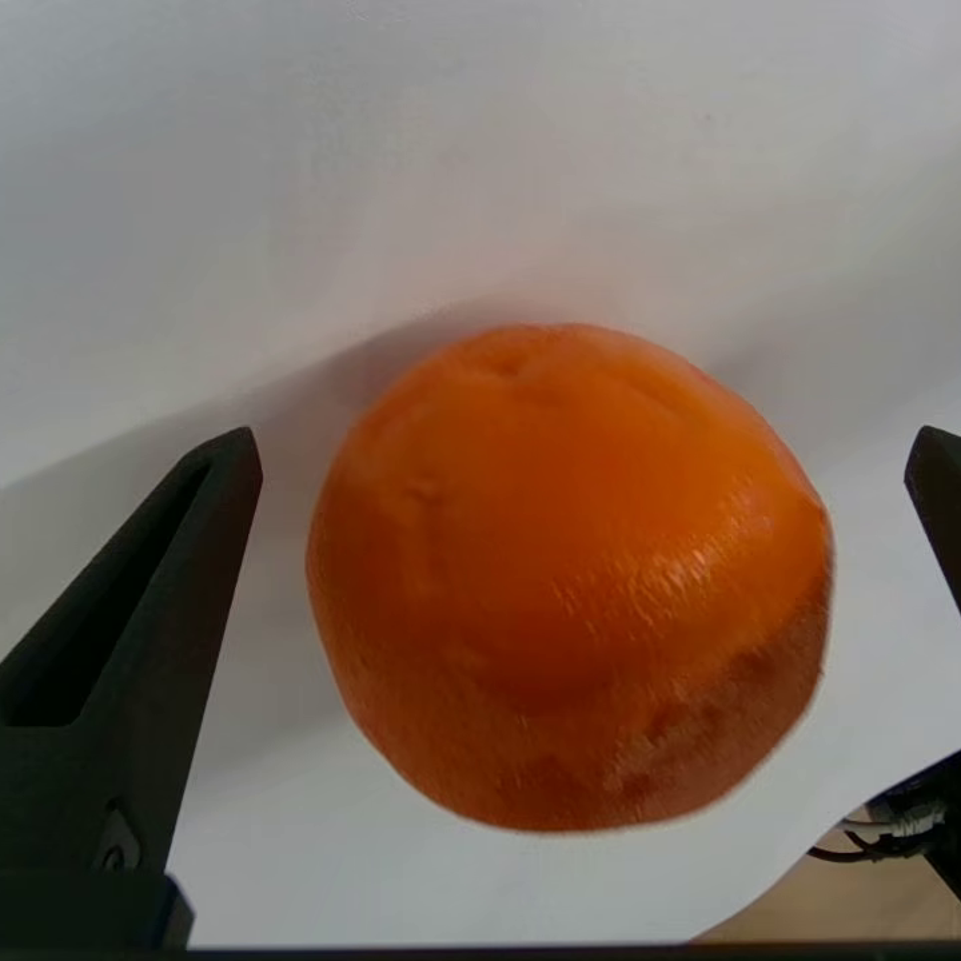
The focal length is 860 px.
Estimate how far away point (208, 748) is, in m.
0.177
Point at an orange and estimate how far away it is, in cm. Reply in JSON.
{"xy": [570, 586], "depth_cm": 9.7}
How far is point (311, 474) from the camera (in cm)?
15.4
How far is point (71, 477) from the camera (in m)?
0.140
